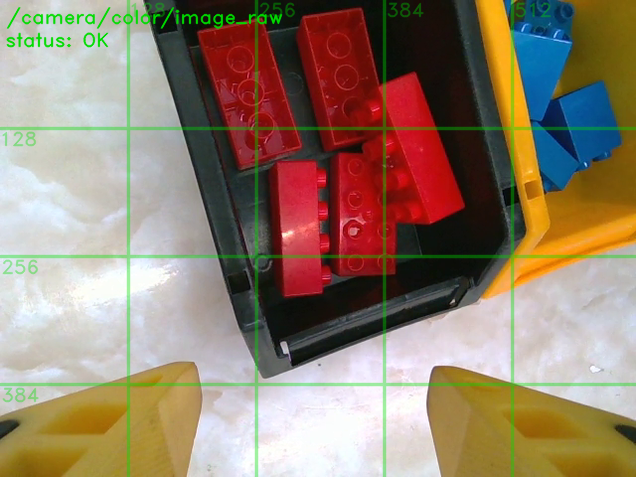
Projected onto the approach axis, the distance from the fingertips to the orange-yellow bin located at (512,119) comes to 0.090 metres.
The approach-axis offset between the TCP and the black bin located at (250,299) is 0.044 metres.
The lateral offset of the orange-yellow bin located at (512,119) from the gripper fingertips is 0.078 metres to the right.
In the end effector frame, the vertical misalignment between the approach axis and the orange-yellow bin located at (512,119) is 0.048 metres up.
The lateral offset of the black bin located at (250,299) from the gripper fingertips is 0.023 metres to the left.
